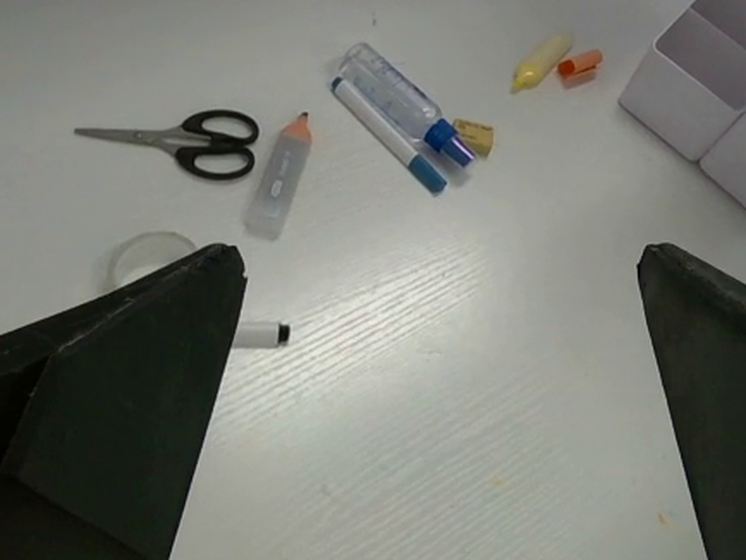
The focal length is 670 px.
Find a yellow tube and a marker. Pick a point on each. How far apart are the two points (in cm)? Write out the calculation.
Yellow tube: at (554, 48), depth: about 61.2 cm
Marker: at (370, 117), depth: about 51.2 cm
Gap in the image plane: about 16.9 cm
Depth gap = 61.2 - 51.2 = 10.0 cm
Straight-line distance = sqrt(gap in the image plane^2 + depth gap^2) = sqrt(16.9^2 + 10.0^2) = 19.6 cm
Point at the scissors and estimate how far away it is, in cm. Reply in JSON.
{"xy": [191, 140], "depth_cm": 45.9}
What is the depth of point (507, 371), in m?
0.431
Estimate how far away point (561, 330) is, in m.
0.460
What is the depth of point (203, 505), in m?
0.339
